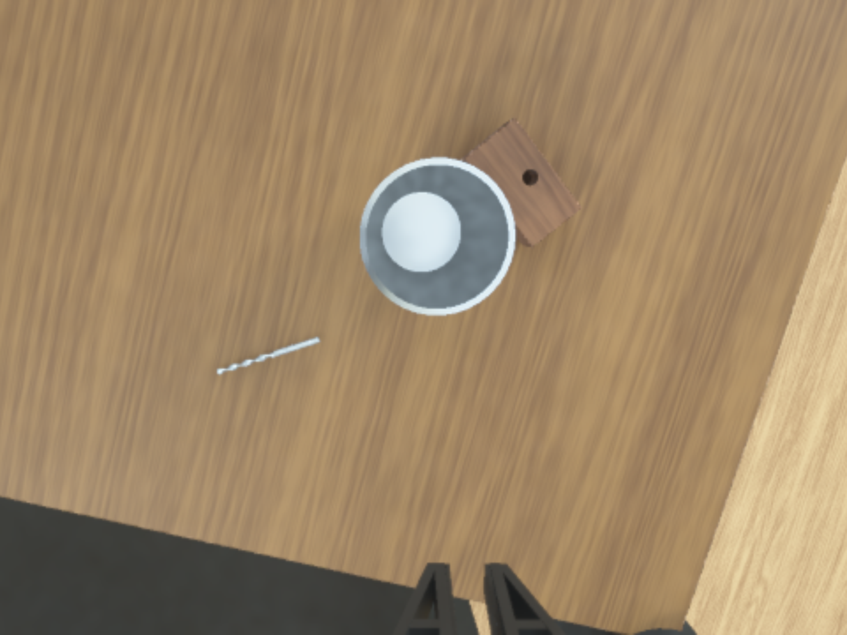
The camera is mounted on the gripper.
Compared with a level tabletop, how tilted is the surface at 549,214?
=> 0 deg
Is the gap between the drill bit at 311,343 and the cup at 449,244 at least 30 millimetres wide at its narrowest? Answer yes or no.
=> yes
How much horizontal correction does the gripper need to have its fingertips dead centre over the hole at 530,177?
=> 109 millimetres
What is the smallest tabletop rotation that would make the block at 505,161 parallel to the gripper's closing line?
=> 51 deg
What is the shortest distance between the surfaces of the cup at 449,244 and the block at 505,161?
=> 13 millimetres
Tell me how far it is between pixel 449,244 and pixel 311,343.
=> 100 millimetres
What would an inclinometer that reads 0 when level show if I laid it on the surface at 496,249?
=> 81 deg
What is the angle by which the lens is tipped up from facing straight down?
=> 11 deg
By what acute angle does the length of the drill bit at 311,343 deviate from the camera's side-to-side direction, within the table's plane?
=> 17 deg
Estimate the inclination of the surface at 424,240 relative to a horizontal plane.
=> 0 deg
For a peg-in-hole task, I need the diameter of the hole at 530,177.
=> 9 millimetres
